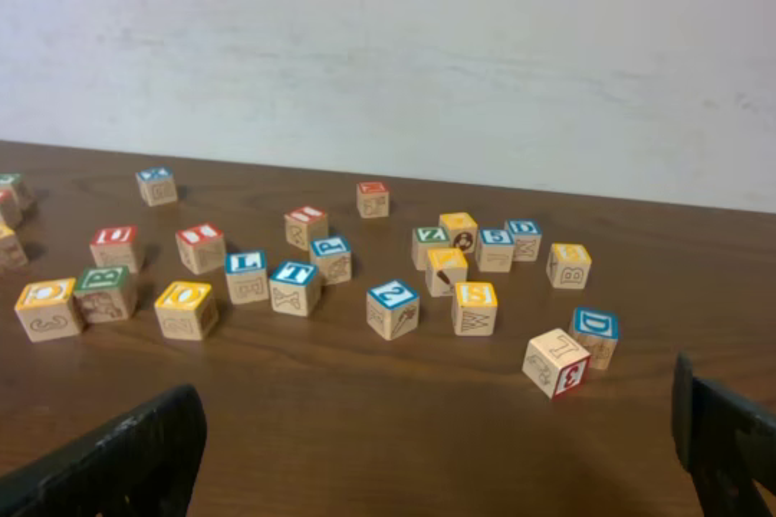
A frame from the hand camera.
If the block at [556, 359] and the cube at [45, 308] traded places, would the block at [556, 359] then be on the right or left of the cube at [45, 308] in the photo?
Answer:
left
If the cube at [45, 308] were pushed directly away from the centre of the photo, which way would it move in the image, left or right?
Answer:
left
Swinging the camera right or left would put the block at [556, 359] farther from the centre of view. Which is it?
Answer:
left
